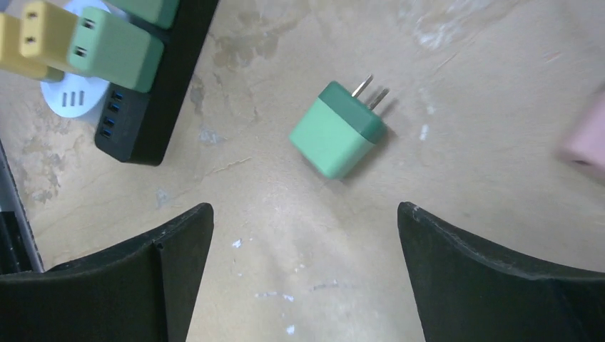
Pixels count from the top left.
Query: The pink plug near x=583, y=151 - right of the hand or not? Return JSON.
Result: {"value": true}
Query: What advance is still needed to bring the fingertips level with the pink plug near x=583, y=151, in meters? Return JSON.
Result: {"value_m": 0.012}
